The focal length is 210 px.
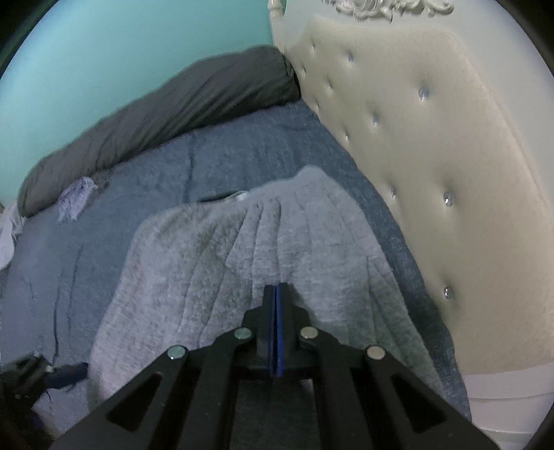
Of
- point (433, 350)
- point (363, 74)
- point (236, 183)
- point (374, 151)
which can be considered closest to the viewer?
point (433, 350)

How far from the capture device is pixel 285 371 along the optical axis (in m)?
0.065

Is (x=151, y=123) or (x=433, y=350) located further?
(x=151, y=123)

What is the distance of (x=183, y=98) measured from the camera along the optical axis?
1.933 feet

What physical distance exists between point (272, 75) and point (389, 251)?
0.651 metres

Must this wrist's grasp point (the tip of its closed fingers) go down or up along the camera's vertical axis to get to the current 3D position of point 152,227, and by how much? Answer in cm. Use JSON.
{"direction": "up", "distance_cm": 4.4}

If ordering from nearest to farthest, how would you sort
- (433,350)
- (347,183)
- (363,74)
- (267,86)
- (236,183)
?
1. (433,350)
2. (363,74)
3. (347,183)
4. (236,183)
5. (267,86)

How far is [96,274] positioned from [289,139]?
2.179ft

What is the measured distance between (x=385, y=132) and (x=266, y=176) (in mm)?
282

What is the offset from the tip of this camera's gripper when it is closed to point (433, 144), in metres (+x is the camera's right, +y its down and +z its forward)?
(0.199, -0.154, 0.069)

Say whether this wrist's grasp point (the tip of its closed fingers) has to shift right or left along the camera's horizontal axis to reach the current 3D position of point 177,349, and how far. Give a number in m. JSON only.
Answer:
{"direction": "left", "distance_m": 0.040}

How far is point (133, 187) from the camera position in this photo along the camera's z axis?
1.924 feet

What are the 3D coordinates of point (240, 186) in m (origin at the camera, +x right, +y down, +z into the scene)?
(-0.087, -0.120, 0.489)

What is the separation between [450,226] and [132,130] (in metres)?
0.991

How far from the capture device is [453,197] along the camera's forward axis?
0.193m

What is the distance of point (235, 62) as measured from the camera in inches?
21.93

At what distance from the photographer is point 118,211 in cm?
53.5

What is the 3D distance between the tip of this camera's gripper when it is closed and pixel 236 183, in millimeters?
415

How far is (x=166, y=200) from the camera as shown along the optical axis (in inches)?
20.50

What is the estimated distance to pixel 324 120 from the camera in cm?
53.6

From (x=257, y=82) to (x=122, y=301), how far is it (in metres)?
0.722

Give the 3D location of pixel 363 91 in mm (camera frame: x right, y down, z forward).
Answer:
(159, -268, 300)

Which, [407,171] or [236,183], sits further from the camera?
[236,183]

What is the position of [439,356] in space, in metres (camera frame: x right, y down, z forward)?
(0.241, 0.177, 0.205)

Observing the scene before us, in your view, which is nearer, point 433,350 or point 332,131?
point 433,350

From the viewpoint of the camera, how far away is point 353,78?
30.8cm

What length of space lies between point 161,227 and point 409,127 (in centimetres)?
33.1
